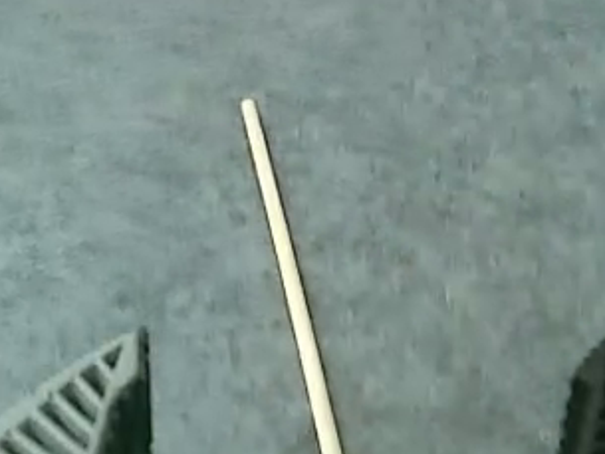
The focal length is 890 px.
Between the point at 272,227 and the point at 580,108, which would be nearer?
the point at 272,227

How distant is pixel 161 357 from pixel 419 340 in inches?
3.17

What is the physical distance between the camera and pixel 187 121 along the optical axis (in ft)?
1.127

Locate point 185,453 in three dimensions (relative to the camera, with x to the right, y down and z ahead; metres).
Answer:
(-0.034, 0.065, 0.257)

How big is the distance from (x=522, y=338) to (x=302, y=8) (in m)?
0.180

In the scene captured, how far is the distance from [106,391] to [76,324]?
178 mm

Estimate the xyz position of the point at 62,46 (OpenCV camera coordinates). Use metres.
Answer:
(-0.102, -0.077, 0.371)

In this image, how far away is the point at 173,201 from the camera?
317 millimetres

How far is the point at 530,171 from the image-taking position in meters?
0.331

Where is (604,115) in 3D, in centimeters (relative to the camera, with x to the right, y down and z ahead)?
(11.4, -4.2, 35.1)

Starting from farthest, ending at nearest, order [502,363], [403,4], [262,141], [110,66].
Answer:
[403,4] → [110,66] → [262,141] → [502,363]

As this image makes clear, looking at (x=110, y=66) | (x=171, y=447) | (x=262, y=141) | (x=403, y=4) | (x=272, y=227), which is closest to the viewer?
(x=171, y=447)

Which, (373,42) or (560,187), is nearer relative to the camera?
(560,187)

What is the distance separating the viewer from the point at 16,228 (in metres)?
0.308

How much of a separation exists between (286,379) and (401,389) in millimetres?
34

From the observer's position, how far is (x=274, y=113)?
0.348 metres

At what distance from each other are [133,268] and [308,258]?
0.193 feet

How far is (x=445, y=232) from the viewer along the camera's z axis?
0.312m

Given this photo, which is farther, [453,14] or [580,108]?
[453,14]

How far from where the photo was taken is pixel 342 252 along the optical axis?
0.305 meters

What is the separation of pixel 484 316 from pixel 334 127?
96 millimetres

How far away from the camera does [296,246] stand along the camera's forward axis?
1.004ft

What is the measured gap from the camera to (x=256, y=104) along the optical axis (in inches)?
13.83
